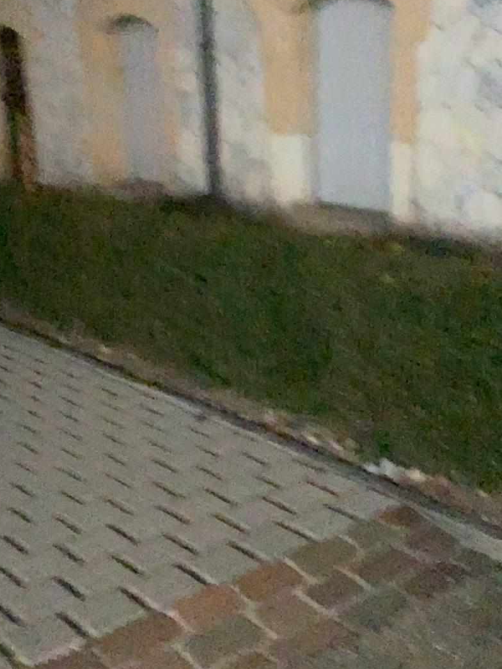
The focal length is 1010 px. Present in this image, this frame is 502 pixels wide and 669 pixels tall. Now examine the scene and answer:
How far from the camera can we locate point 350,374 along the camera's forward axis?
3696mm

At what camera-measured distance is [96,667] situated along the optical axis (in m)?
2.61

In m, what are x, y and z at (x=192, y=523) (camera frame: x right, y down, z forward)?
(-0.20, 0.63, 3.36)

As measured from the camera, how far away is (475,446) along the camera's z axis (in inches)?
129

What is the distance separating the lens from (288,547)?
10.5ft

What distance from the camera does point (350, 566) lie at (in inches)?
120

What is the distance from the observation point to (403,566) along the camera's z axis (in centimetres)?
304

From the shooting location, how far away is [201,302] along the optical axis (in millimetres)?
4365

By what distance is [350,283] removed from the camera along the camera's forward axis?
3.66 meters

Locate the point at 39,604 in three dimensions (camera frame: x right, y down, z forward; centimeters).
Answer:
(-61, 79, 290)

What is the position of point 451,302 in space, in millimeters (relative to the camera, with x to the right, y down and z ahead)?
(636, -100, 3244)

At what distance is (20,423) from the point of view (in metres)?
4.30
